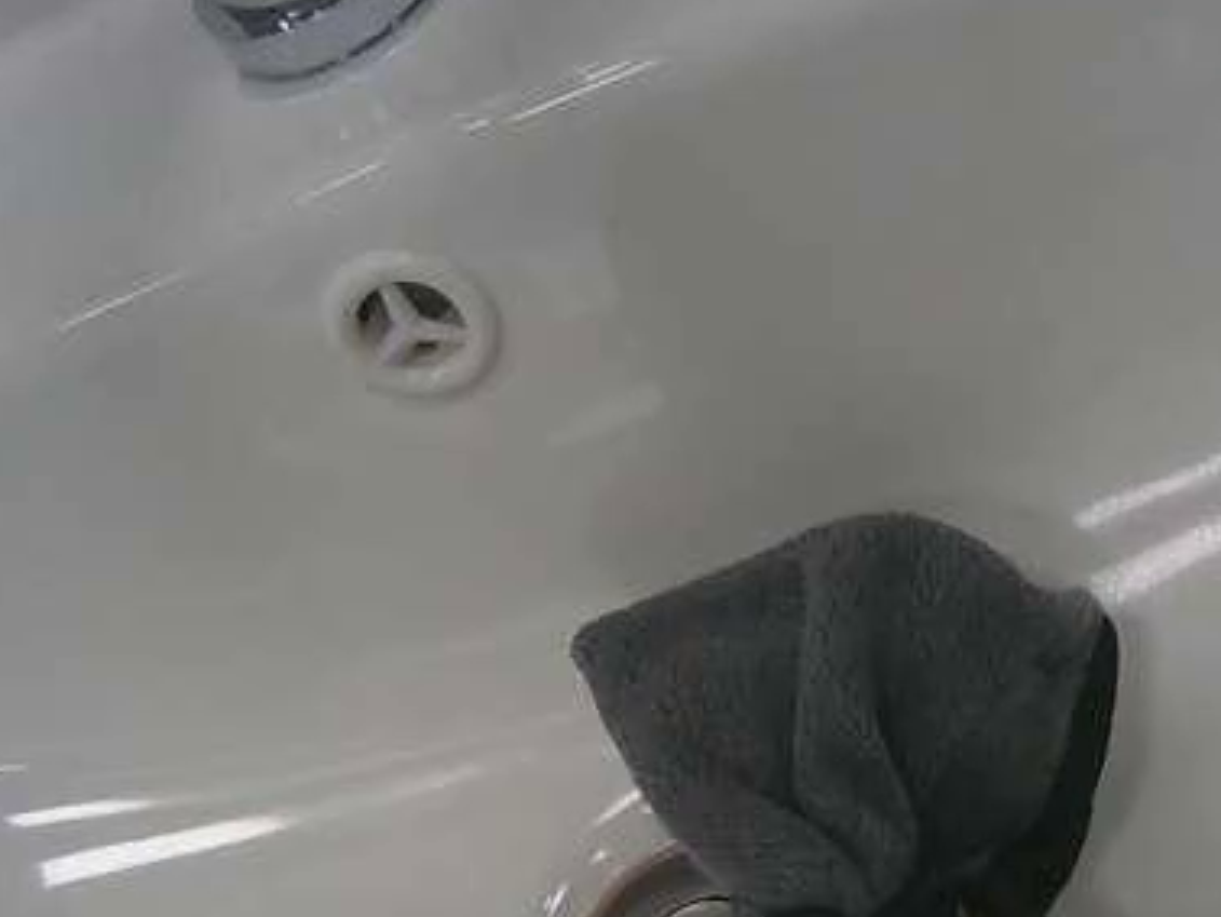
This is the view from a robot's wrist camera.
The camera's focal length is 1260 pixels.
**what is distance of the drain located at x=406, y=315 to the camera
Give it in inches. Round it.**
8 in

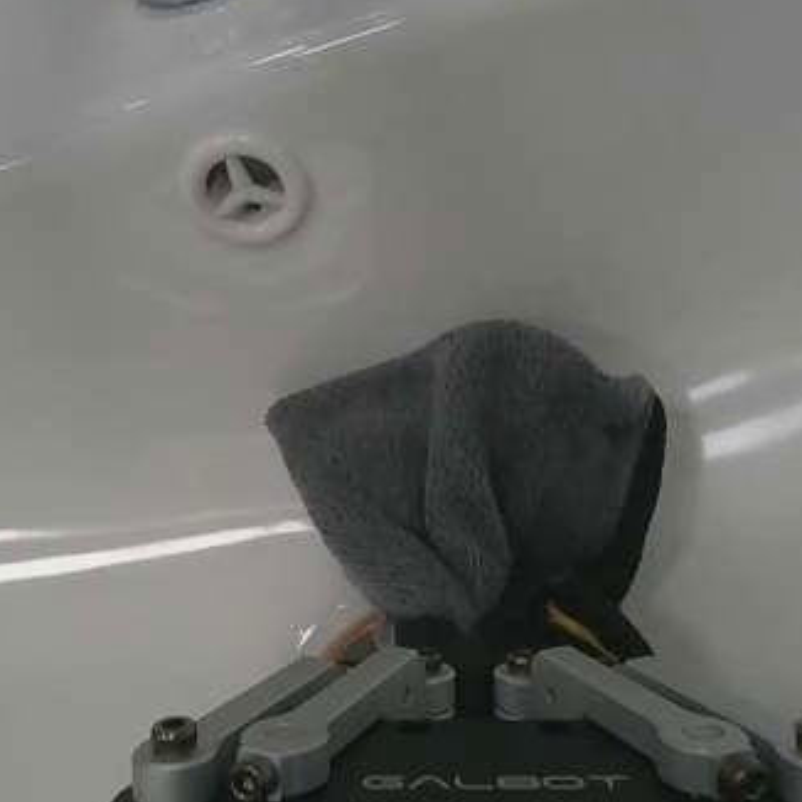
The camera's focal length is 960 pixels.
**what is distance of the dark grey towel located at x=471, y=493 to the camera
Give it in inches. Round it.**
7 in

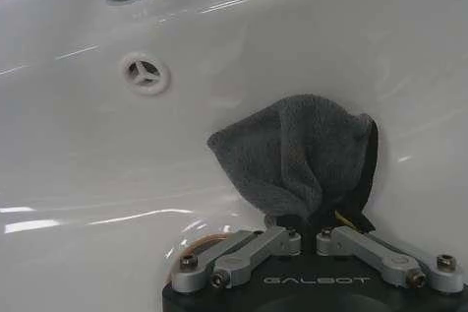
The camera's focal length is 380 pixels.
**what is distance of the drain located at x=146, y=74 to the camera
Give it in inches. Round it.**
8 in

